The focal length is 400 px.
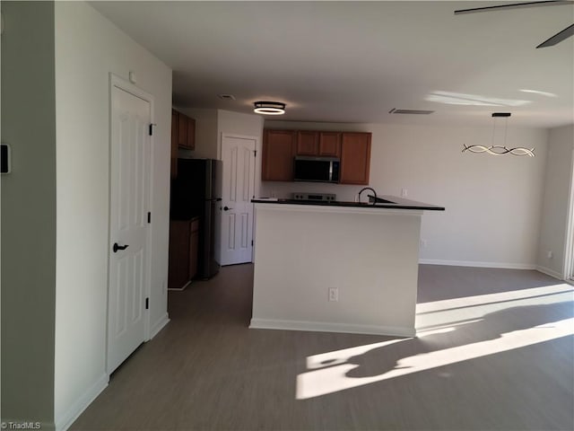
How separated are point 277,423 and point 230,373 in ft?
2.09

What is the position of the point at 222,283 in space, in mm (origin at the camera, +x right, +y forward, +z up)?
(-827, 5133, -874)

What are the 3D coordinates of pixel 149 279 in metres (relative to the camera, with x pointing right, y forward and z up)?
(-1.13, 3.27, -0.53)

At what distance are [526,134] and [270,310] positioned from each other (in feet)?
17.6

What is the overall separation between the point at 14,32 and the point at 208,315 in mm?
2808

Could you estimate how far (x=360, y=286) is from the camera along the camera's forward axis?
145 inches

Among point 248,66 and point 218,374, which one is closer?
point 218,374

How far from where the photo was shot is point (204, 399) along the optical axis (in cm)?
247

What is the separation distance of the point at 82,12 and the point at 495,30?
2.31 metres

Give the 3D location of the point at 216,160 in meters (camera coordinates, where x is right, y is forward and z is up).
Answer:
(-0.95, 5.36, 0.74)

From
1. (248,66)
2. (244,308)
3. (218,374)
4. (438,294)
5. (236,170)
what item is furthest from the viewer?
(236,170)

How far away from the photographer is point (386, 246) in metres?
3.62

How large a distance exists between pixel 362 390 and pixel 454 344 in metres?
1.27

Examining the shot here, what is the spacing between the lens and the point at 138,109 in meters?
2.89

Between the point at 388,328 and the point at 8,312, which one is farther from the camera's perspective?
the point at 388,328

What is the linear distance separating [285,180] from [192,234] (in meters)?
2.20

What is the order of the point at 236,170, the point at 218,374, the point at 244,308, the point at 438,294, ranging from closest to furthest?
the point at 218,374
the point at 244,308
the point at 438,294
the point at 236,170

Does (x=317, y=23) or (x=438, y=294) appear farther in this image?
(x=438, y=294)

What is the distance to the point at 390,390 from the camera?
8.82ft

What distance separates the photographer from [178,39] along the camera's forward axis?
270 cm

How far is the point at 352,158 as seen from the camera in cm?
645

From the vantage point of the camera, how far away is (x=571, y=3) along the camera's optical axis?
1.60m

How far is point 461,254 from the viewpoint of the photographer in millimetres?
6734
